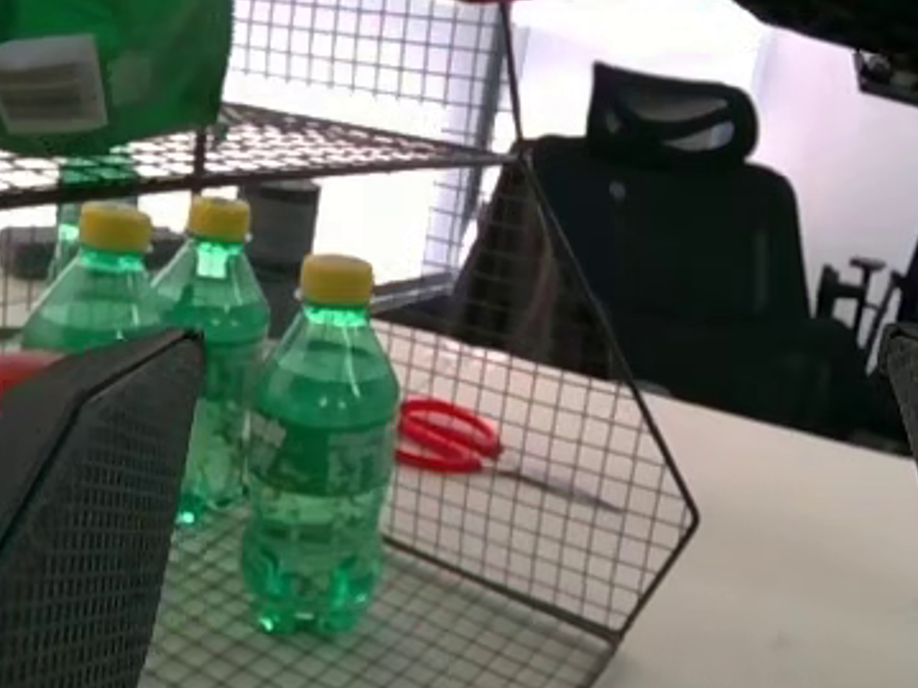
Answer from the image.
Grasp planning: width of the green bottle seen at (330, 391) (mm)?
58
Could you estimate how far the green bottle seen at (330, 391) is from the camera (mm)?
394
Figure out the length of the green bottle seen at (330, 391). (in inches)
6.1
